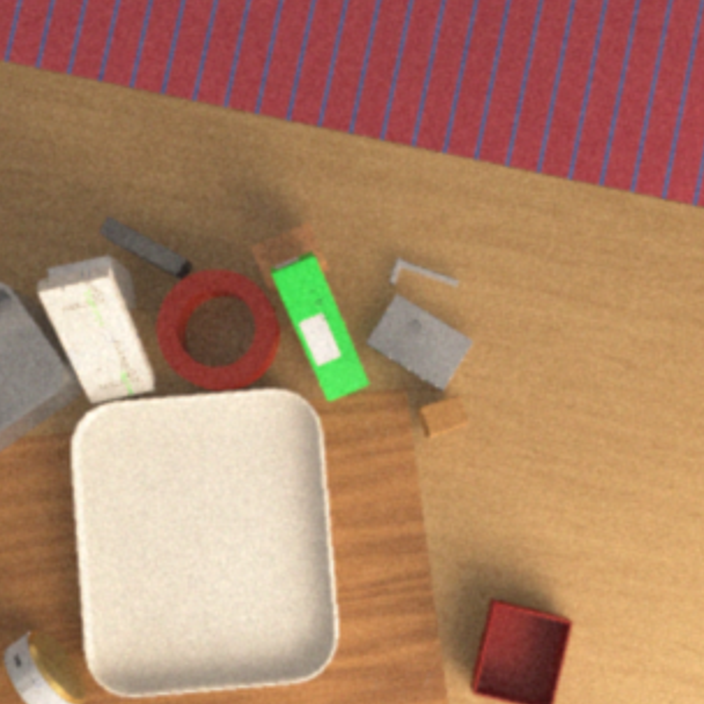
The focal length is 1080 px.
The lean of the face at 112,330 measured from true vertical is 42°.
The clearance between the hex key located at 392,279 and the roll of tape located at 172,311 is 12 centimeters.
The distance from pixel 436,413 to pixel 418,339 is 11 centimeters.
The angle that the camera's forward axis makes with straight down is 6°.
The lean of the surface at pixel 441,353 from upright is 90°.
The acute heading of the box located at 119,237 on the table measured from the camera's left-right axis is 29°.
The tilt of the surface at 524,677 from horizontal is 0°.
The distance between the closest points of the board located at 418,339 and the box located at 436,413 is 1 centimeter.
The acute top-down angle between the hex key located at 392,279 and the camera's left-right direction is 20°.
